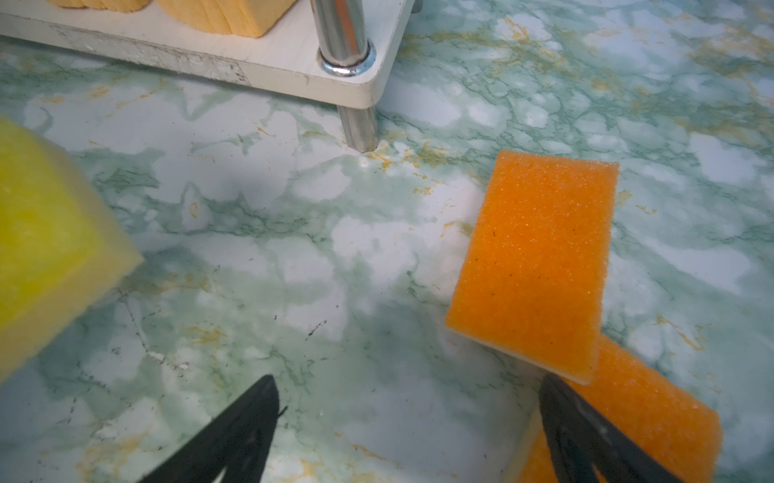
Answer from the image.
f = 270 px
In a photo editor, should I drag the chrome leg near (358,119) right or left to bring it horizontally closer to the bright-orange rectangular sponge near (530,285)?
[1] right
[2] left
[1] right
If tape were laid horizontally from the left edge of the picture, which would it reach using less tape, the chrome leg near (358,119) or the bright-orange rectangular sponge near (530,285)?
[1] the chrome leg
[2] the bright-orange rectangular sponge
[1] the chrome leg
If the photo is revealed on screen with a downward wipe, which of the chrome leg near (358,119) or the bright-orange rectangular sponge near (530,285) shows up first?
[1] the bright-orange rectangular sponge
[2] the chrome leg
[2] the chrome leg
